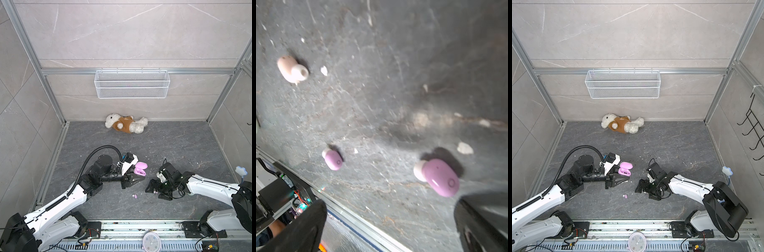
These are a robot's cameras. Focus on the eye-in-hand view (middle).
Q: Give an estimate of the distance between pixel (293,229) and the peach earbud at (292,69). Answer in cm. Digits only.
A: 11.0
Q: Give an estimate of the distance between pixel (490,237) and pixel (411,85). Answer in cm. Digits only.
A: 7.8
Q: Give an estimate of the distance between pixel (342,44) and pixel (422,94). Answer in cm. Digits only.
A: 6.1
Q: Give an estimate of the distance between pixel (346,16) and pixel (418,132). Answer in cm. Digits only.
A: 7.6
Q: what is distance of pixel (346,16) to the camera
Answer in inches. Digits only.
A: 3.3
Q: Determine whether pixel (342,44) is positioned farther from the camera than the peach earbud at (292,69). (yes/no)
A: no
